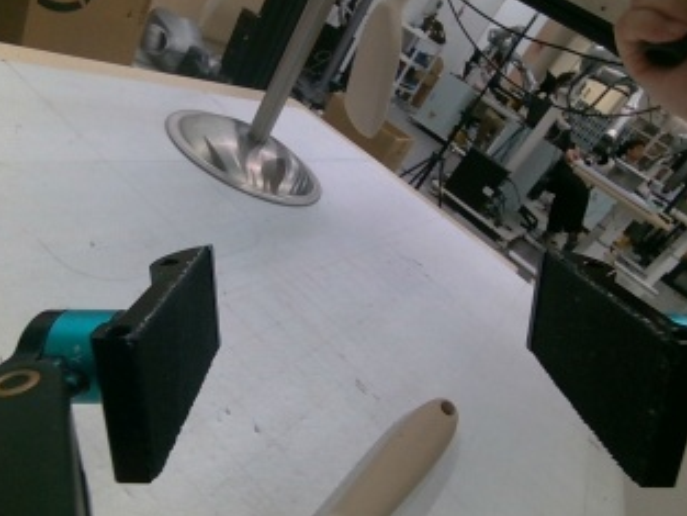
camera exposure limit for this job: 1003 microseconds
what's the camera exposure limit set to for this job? the exposure limit is 1003 microseconds.
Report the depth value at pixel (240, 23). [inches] roughly 105.3 inches
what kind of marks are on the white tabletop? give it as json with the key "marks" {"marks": "scuffs and scratches"}
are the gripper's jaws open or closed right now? wide open
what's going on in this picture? a gripper with two black jaws is over a scuffed white tabletop with a beige handle-like object and a metal stand on it, in a cluttered workspace.
